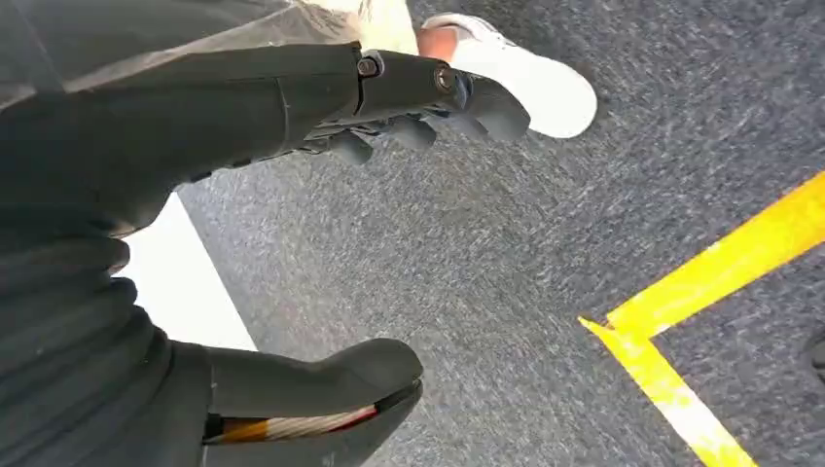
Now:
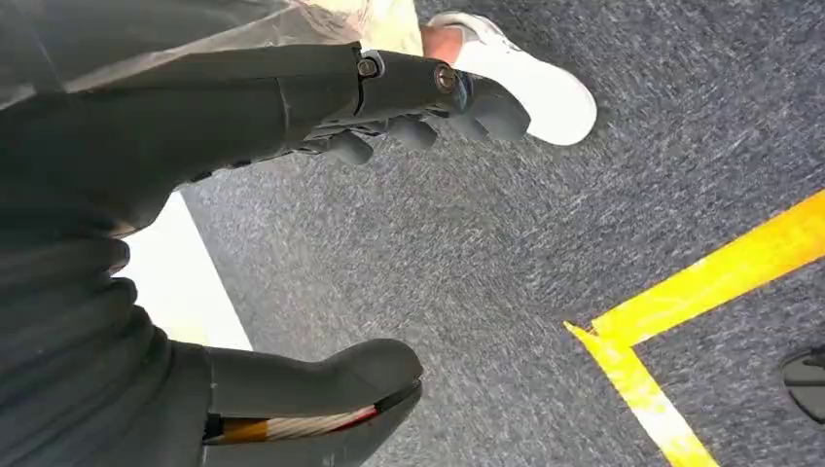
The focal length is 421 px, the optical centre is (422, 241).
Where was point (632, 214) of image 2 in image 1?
[641, 202]
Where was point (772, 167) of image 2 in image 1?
[782, 143]
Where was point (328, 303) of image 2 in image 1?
[338, 315]
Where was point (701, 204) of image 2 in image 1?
[711, 187]
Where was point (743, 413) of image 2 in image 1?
[772, 400]
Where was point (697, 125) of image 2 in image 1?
[700, 107]
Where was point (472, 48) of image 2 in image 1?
[467, 46]
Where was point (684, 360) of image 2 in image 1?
[705, 349]
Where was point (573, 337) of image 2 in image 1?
[589, 332]
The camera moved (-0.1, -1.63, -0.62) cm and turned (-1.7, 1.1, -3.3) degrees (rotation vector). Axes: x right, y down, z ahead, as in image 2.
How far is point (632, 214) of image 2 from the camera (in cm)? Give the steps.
Same point in image 1: (641, 202)
Lens distortion: small
Corrected for the turn = (641, 202) rotated by (1.7, -1.1, 3.3) degrees = (634, 202)
Disparity in y = 202 - 214 = -12 px
Pixels from centre = 202 - 241 = -39 px
Depth = (focal length × move down - pixels from centre × move ahead) / disparity = (421 × (-1.63) - (-39) × (-0.62)) / (-12) = (-686.23 - 24.18) / (-12) = -710.41 / (-12) = 59.2 cm
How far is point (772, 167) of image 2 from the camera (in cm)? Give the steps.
Same point in image 1: (782, 143)
Lens distortion: small
Corrected for the turn = (782, 143) rotated by (1.7, -1.1, 3.3) degrees = (776, 152)
Disparity in y = 152 - 167 = -15 px
Pixels from centre = 152 - 241 = -89 px
Depth = (focal length × move down - pixels from centre × move ahead) / disparity = (421 × (-1.63) - (-89) × (-0.62)) / (-15) = (-686.23 - 55.18) / (-15) = -741.41 / (-15) = 49.4 cm
